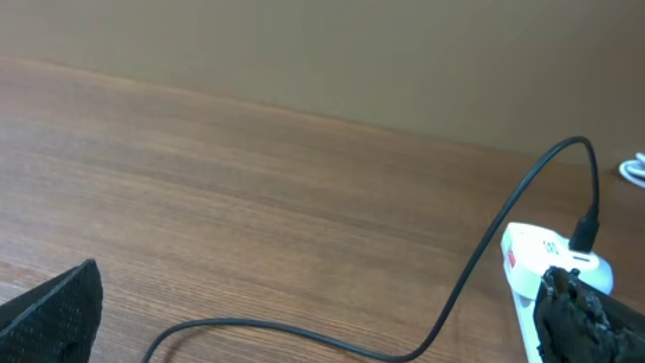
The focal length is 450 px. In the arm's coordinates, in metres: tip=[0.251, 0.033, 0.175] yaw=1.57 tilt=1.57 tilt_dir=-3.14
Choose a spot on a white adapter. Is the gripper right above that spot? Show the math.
White adapter: pixel (533, 244)
Spot straight below the gripper: below the picture
Gap right in the picture ~ 0.177 m
Gap up in the picture ~ 0.199 m
Picture right, in the arm's axes = (cos(yaw), sin(yaw)) = (cos(1.57), sin(1.57)) = (0.001, 1.000)
Picture up, in the arm's axes = (-sin(yaw), cos(yaw)) = (-1.000, 0.001)
Move = gap right * picture right + gap up * picture up = 0.177 * (0.001, 1.000) + 0.199 * (-1.000, 0.001) = (-0.199, 0.177) m
Target = tip + move = (0.251, 0.033) + (-0.199, 0.177) = (0.052, 0.210) m
Distance to move = sqrt((-0.199)**2 + 0.177**2) = 0.266 m
Lined up (within 0.02 m)? 0.266 >= 0.02, so no
